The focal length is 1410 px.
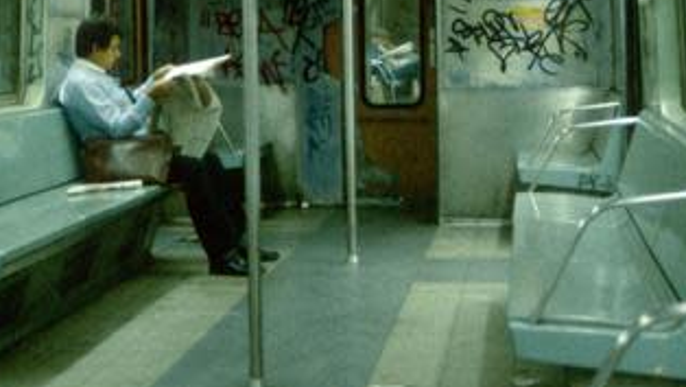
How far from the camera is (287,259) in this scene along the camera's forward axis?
8.73m

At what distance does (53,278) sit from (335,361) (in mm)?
1622

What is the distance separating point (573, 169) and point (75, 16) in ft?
10.2

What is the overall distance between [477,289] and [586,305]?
10.1 ft

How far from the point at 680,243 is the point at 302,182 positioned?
22.2 feet

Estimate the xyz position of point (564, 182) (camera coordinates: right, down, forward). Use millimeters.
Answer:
(1293, -64, 8193)

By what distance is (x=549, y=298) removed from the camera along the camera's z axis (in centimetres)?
431

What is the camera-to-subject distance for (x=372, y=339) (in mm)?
6446

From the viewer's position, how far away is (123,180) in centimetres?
775

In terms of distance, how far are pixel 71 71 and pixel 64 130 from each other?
391 millimetres

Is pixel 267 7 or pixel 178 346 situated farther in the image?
pixel 267 7

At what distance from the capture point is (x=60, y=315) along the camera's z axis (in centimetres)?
708

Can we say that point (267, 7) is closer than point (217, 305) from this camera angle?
No

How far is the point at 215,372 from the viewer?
590 cm

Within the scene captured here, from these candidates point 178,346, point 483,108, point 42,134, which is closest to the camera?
point 178,346

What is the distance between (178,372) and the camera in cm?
592

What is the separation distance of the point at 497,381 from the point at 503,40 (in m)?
4.79

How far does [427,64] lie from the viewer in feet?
36.5

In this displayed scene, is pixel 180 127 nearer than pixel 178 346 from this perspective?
No

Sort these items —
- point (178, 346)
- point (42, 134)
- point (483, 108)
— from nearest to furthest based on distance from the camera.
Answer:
1. point (178, 346)
2. point (42, 134)
3. point (483, 108)

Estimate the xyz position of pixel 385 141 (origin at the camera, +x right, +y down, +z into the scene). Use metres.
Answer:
(0.34, -0.42, 11.20)

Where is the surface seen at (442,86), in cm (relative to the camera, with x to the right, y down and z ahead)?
(71, -77, 1009)

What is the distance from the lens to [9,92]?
7819mm
